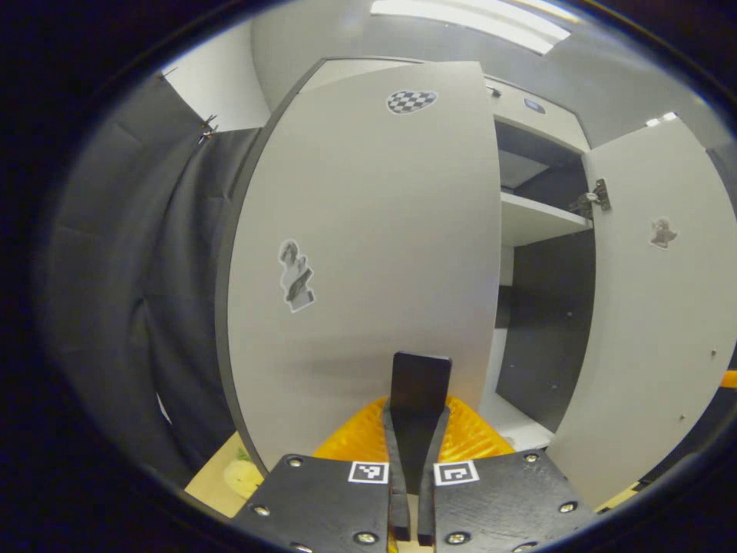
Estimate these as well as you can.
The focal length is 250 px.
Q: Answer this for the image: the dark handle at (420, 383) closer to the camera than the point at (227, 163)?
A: Yes
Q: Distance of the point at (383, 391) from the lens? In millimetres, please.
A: 173 millimetres
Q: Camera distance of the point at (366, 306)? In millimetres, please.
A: 178 millimetres
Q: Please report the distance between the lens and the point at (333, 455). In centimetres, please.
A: 7.8 centimetres
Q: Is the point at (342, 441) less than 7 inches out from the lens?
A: Yes
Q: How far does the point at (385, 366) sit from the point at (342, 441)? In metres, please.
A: 0.089 metres
